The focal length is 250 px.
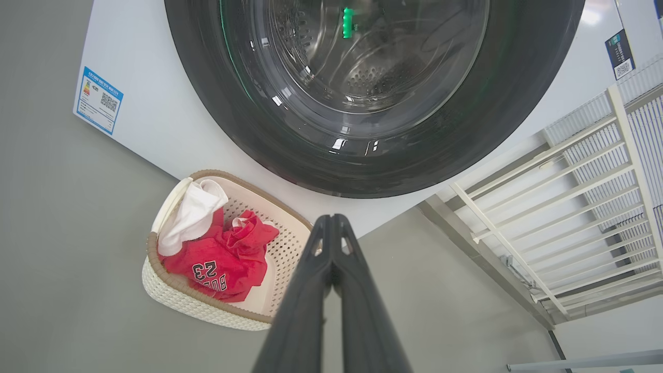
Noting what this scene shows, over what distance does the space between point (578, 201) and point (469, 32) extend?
1.782 m

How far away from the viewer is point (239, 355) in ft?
1.467

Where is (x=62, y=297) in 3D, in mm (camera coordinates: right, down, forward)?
(-362, 132, 312)

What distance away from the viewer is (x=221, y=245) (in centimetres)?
42.5

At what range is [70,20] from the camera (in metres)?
0.481

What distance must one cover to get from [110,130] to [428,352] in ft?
3.765

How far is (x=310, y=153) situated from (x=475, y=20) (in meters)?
0.293

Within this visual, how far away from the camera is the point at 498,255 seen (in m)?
1.873

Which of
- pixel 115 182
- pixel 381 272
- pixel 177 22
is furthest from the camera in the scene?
pixel 381 272

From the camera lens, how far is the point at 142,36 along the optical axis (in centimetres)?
34.0

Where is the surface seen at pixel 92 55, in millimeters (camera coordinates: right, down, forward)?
(-366, -218, 357)

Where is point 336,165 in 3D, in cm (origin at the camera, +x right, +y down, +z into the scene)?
(0.7, -5.8, 43.8)

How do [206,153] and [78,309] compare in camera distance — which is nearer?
[78,309]

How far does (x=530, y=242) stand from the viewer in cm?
173.4

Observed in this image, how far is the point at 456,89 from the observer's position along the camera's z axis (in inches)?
14.18

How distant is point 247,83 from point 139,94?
186mm

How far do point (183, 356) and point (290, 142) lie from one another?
383 millimetres

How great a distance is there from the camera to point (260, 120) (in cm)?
40.8

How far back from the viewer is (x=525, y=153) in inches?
55.16

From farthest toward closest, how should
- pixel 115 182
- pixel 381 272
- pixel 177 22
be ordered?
pixel 381 272 > pixel 115 182 > pixel 177 22

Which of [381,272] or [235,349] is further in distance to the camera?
[381,272]

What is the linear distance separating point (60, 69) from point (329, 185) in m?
0.547

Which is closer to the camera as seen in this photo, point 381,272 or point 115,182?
point 115,182
